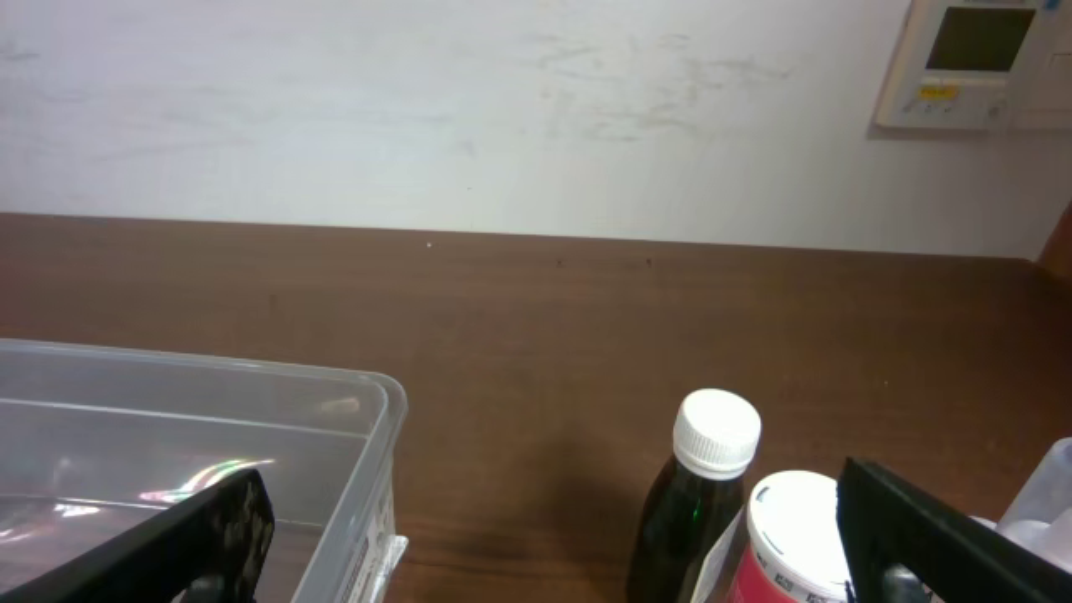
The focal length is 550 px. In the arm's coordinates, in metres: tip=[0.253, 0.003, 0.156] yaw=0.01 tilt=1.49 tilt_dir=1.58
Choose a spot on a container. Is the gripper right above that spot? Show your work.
Container: pixel (131, 424)
Going straight down, the gripper lands: below the image
Error right in the image: about -0.183 m
Error up in the image: about 0.121 m
Image right, in the arm's axes = (cos(yaw), sin(yaw)) = (cos(0.01), sin(0.01)) = (1.000, 0.010)
Image up, in the arm's axes = (-sin(yaw), cos(yaw)) = (-0.010, 1.000)
Move = error right * image right + error up * image up = -0.183 * (1.000, 0.010) + 0.121 * (-0.010, 1.000) = (-0.184, 0.119) m
Target = tip + move = (0.253, 0.003) + (-0.184, 0.119) = (0.069, 0.122) m
Length of the move = sqrt((-0.184)^2 + 0.119^2) = 0.219 m
Lined up (within 0.02 m)? 0.219 >= 0.02, so no
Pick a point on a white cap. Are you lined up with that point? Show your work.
White cap: pixel (716, 427)
Going straight down, the gripper lands: below the image
Error right in the image: about 0.068 m
Error up in the image: about 0.082 m
Image right, in the arm's axes = (cos(yaw), sin(yaw)) = (cos(0.01), sin(0.01)) = (1.000, 0.010)
Image up, in the arm's axes = (-sin(yaw), cos(yaw)) = (-0.010, 1.000)
Move = error right * image right + error up * image up = 0.068 * (1.000, 0.010) + 0.082 * (-0.010, 1.000) = (0.067, 0.083) m
Target = tip + move = (0.253, 0.003) + (0.067, 0.083) = (0.320, 0.086) m
Length of the move = sqrt(0.067^2 + 0.083^2) = 0.107 m
Lined up (within 0.02 m)? 0.107 >= 0.02, so no
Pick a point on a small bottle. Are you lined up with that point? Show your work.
Small bottle: pixel (694, 501)
Going straight down, the gripper lands: below the image
Error right in the image: about 0.065 m
Error up in the image: about 0.077 m
Image right, in the arm's axes = (cos(yaw), sin(yaw)) = (cos(0.01), sin(0.01)) = (1.000, 0.010)
Image up, in the arm's axes = (-sin(yaw), cos(yaw)) = (-0.010, 1.000)
Move = error right * image right + error up * image up = 0.065 * (1.000, 0.010) + 0.077 * (-0.010, 1.000) = (0.064, 0.078) m
Target = tip + move = (0.253, 0.003) + (0.064, 0.078) = (0.317, 0.081) m
Length of the move = sqrt(0.064^2 + 0.078^2) = 0.101 m
Lined up (within 0.02 m)? 0.101 >= 0.02, so no
